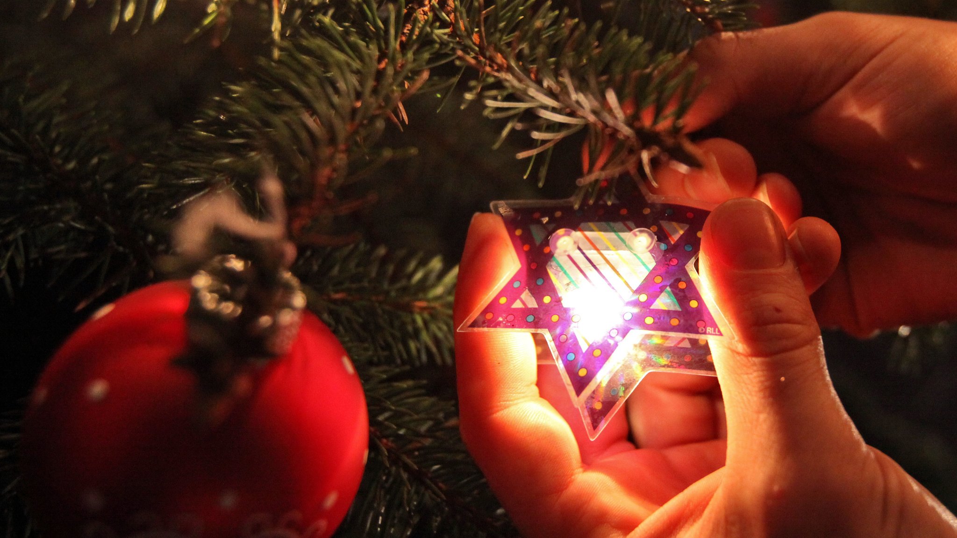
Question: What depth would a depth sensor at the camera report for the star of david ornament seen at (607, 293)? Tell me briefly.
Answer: Maybe 16.7 centimeters.

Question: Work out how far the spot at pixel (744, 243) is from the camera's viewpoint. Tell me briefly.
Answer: About 14.7 centimeters.

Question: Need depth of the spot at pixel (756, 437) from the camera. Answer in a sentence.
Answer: It's 14.8 centimeters away.

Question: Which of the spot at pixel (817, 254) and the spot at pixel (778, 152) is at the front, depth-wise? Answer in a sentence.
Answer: The spot at pixel (817, 254) is closest.

